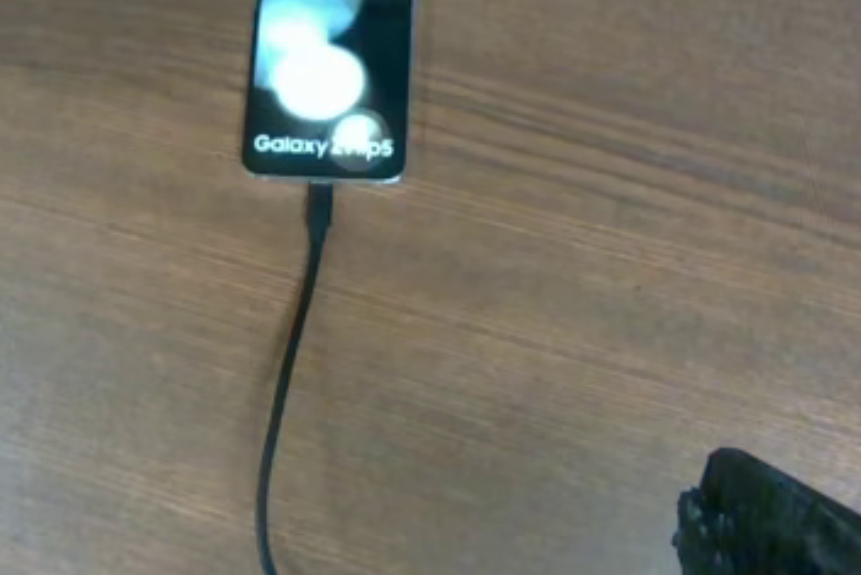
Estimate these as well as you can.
How deep is the phone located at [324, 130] relative to the fingertips, in the gripper's pointing direction?
Answer:
25.1 cm
